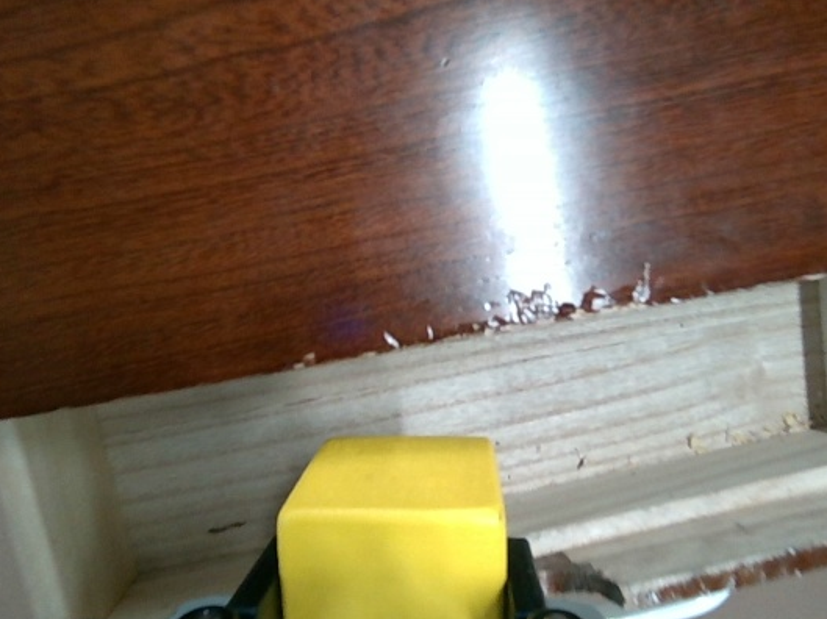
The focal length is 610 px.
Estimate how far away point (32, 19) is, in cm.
13.4
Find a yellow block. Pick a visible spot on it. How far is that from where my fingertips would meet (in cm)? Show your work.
Where the fingertips would meet: at (403, 571), depth ≈ 16.4 cm
Yellow block: at (393, 521), depth ≈ 12.8 cm
Forward = object depth - fingertip depth = 12.8 - 16.4 = -3.6 cm
Right of the fingertips ≈ 0.0 cm
Down from the fingertips ≈ -2.4 cm
Straight-line distance = sqrt(forward^2 + right^2 + down^2) = sqrt((-3.6)^2 + 0.0^2 + (-2.4)^2) = 4.3 cm
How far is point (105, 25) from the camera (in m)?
0.136
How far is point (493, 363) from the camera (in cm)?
24.3
